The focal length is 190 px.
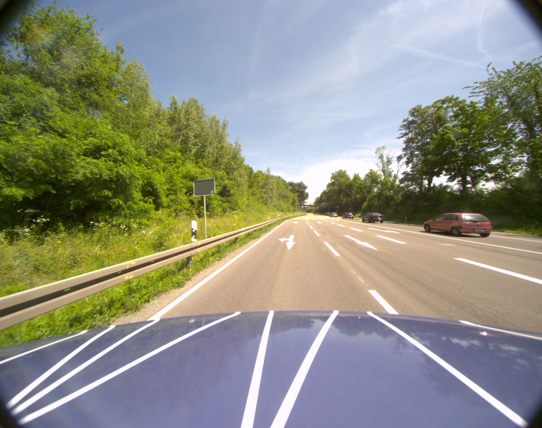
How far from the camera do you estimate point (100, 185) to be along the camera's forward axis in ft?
21.6

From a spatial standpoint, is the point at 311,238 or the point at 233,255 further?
the point at 311,238

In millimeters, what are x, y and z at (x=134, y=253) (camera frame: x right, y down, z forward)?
(-4756, 1295, 6567)

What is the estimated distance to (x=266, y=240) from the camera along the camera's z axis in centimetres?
1157

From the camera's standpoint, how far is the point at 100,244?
5902mm

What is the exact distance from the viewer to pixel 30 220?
5951 mm

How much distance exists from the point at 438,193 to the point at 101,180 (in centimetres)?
3833

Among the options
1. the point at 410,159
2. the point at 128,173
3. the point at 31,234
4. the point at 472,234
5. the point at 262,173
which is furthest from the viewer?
the point at 262,173

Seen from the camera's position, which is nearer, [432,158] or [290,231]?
[290,231]

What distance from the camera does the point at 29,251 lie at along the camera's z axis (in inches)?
168

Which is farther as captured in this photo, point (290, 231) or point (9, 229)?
point (290, 231)

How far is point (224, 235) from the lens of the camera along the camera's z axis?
12921mm

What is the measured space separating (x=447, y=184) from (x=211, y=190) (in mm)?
38348

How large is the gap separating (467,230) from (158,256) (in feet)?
50.4

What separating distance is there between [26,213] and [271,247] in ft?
27.5

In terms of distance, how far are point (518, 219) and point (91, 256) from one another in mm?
30113

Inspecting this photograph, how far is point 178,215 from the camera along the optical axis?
42.6 ft

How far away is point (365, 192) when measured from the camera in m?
60.8

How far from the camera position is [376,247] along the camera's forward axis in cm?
882

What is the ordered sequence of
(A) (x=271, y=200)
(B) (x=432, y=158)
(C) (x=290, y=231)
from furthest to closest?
(A) (x=271, y=200) → (B) (x=432, y=158) → (C) (x=290, y=231)

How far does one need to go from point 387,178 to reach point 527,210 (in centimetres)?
3325

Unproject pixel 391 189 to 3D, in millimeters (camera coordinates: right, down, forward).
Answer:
(26229, -5816, 41963)

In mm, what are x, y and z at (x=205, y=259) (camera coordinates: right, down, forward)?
(-2182, 1405, 6236)
